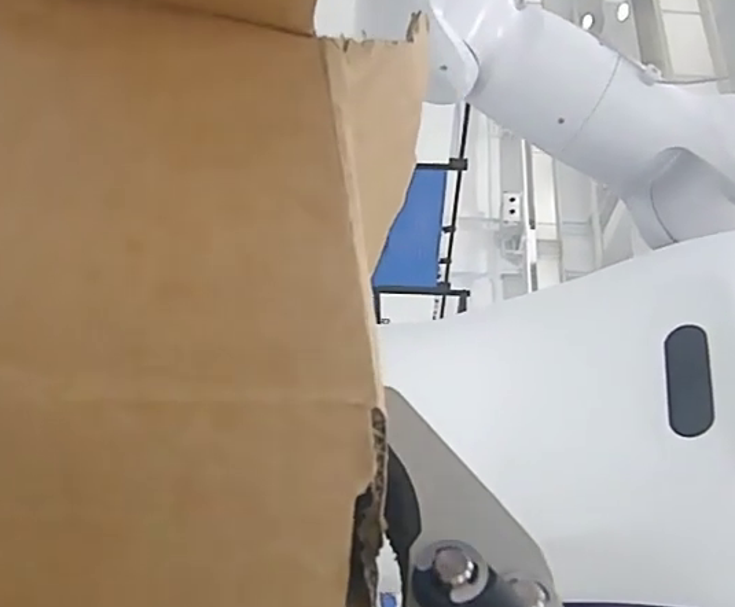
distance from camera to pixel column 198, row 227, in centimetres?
Approx. 7.1 cm.
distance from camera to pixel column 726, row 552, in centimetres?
Approx. 31.6 cm.
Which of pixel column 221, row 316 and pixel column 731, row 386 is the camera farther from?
Pixel column 731, row 386.
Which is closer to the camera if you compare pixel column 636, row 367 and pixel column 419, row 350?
Pixel column 636, row 367.
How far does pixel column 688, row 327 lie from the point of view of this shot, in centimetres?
Approx. 37.8 cm.
